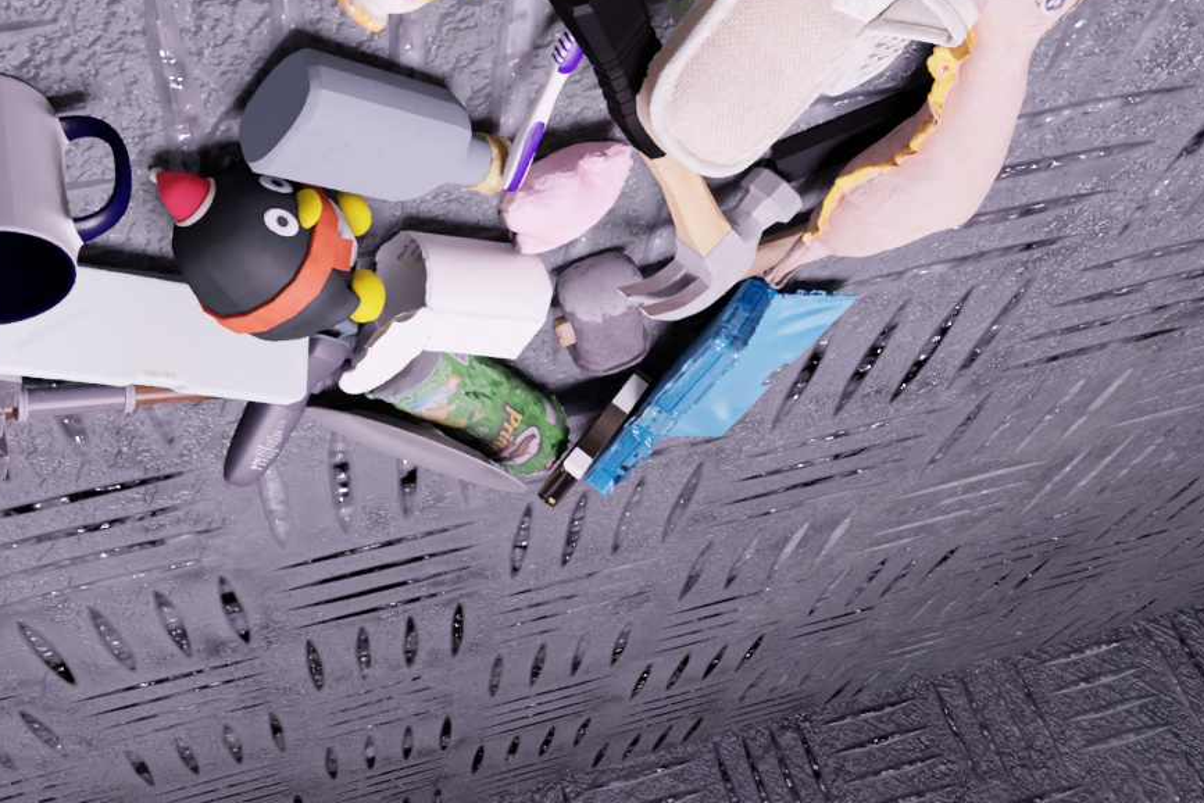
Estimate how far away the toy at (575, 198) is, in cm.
78.0
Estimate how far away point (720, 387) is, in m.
1.03
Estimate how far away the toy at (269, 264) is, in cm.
71.4
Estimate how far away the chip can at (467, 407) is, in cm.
95.6
